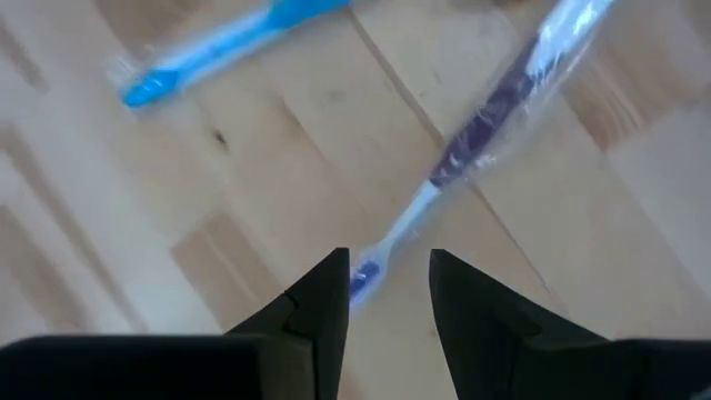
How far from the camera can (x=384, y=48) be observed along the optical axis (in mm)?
141

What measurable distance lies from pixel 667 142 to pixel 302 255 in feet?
0.473

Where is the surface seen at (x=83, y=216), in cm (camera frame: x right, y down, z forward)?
(-13.5, 0.7, 17.8)

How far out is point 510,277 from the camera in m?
0.143

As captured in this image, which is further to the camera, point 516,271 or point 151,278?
point 151,278

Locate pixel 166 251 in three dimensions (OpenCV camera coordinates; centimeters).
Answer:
(-9.0, 2.4, 17.2)

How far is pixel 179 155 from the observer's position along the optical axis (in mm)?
163

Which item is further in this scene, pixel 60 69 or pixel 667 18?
pixel 60 69

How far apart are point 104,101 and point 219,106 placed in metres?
0.059

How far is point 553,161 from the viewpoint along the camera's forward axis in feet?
0.442

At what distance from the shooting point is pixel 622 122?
5.07 inches

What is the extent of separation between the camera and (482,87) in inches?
5.35

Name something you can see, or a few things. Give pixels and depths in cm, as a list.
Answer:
- wrapped brush (487, 132): 13.8 cm

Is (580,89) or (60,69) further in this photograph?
(60,69)

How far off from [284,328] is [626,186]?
0.441 ft

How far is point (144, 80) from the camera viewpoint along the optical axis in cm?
15.7

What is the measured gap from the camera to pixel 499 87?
0.442 feet

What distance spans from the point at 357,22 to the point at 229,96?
6.2 centimetres
